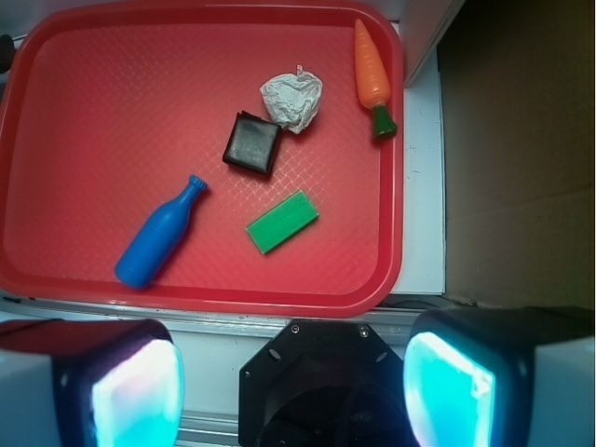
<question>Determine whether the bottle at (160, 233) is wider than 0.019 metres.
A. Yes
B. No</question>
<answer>A.</answer>
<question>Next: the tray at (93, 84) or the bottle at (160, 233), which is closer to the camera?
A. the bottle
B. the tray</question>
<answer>A.</answer>
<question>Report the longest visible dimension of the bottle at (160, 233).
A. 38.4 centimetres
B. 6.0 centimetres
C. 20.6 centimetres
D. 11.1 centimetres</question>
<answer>D.</answer>
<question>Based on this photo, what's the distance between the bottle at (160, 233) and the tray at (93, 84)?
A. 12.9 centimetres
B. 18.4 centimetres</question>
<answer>B.</answer>
